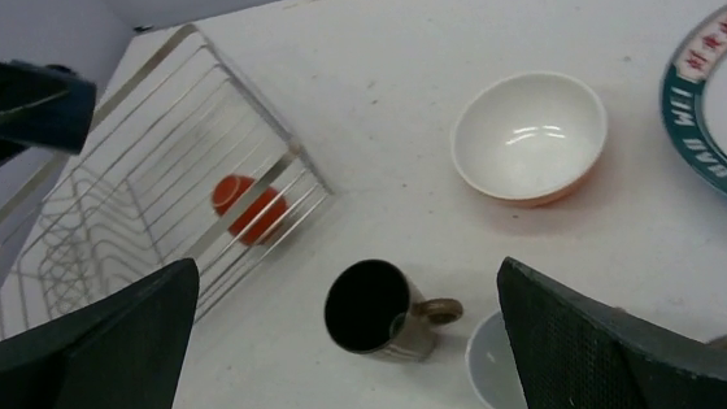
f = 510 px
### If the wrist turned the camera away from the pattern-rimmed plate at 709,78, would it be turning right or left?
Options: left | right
left

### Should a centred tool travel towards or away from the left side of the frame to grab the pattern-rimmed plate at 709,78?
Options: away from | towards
away from

